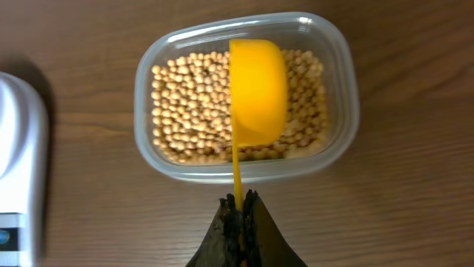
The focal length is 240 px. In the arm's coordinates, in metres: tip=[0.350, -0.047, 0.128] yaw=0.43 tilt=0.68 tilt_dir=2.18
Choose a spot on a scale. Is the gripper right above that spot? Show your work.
Scale: pixel (24, 118)
Where the gripper would land: (255, 202)
Gap right in the picture ~ -0.244 m
Gap up in the picture ~ 0.083 m
Picture right, in the arm's axes = (cos(yaw), sin(yaw)) = (cos(0.43), sin(0.43)) = (0.909, 0.417)
Picture up, in the arm's axes = (-sin(yaw), cos(yaw)) = (-0.417, 0.909)
Move = gap right * picture right + gap up * picture up = -0.244 * (0.909, 0.417) + 0.083 * (-0.417, 0.909) = (-0.256, -0.026) m
New position = tip + move = (0.350, -0.047) + (-0.256, -0.026) = (0.094, -0.073) m
Length of the move = sqrt((-0.256)**2 + (-0.026)**2) = 0.257 m
Lined up (within 0.02 m)? 0.257 >= 0.02, so no
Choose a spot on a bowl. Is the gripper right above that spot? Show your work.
Bowl: pixel (297, 30)
Where the gripper would land: (255, 202)
Gap right in the picture ~ 0.038 m
Gap up in the picture ~ 0.130 m
Picture right, in the arm's axes = (cos(yaw), sin(yaw)) = (cos(0.43), sin(0.43)) = (0.909, 0.417)
Picture up, in the arm's axes = (-sin(yaw), cos(yaw)) = (-0.417, 0.909)
Move = gap right * picture right + gap up * picture up = 0.038 * (0.909, 0.417) + 0.130 * (-0.417, 0.909) = (-0.020, 0.134) m
New position = tip + move = (0.350, -0.047) + (-0.020, 0.134) = (0.330, 0.087) m
Length of the move = sqrt((-0.020)**2 + 0.134**2) = 0.135 m
Lined up (within 0.02 m)? 0.135 >= 0.02, so no
